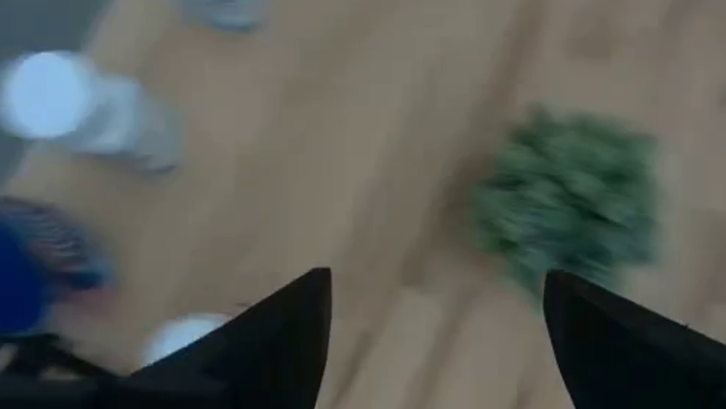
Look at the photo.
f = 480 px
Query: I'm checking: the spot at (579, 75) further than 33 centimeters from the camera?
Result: Yes.
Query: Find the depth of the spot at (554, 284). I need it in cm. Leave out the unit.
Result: 9.9
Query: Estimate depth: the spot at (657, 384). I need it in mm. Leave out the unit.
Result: 65
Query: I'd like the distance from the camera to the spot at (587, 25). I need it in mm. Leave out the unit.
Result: 446
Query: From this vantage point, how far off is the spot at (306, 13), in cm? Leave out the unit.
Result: 29.7
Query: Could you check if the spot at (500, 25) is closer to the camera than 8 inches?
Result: No.
